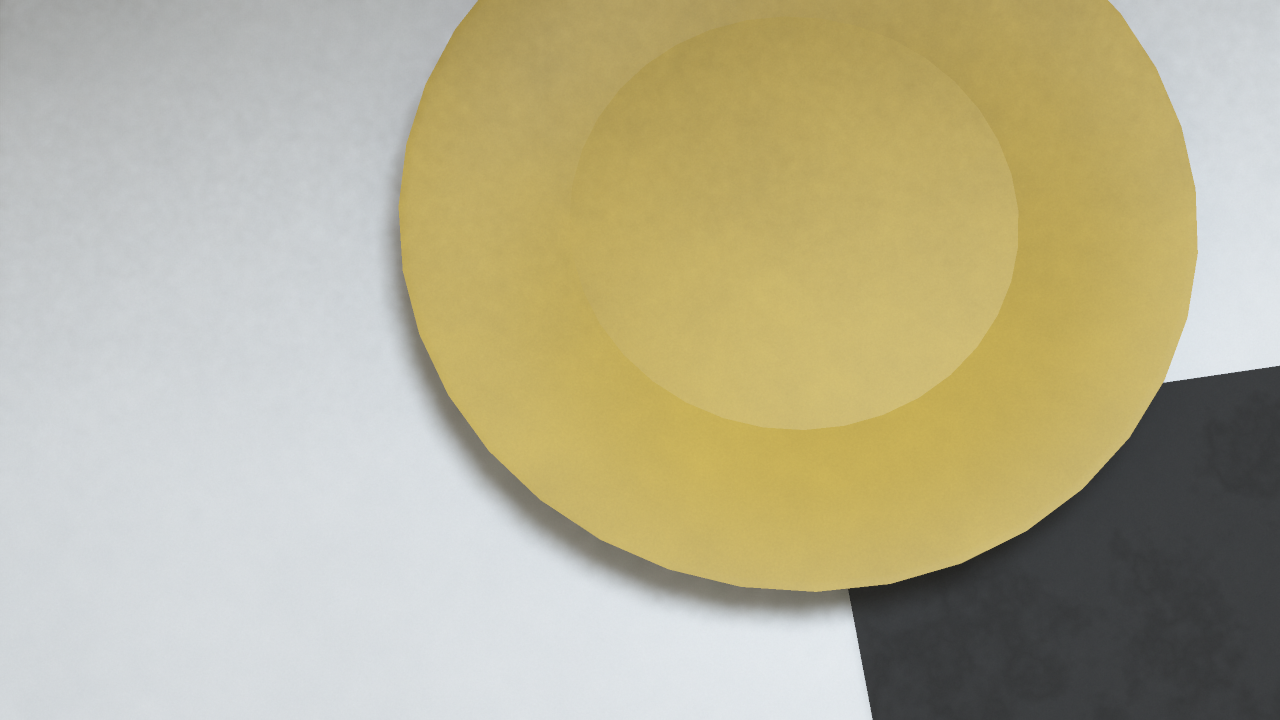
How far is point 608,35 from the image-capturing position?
58.4 cm

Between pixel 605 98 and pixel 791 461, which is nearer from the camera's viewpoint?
pixel 791 461

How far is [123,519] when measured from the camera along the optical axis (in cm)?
54.3

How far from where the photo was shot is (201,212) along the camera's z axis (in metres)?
0.576

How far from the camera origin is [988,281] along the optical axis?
559mm

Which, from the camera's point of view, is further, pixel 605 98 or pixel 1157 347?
pixel 605 98

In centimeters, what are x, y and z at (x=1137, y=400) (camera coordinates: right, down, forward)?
(15.0, 1.2, 53.2)

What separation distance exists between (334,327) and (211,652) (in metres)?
0.108

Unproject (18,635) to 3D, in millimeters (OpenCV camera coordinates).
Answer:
(-188, 83, 532)

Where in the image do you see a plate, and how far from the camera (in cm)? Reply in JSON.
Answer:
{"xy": [799, 268], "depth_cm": 56.1}

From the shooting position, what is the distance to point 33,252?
1.879ft

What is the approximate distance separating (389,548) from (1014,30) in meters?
0.263

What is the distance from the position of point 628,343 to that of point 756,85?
99 mm

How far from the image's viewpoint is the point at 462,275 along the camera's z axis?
552 millimetres

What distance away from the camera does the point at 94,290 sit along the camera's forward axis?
0.568m

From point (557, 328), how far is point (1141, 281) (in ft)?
0.597

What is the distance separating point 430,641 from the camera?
530 mm
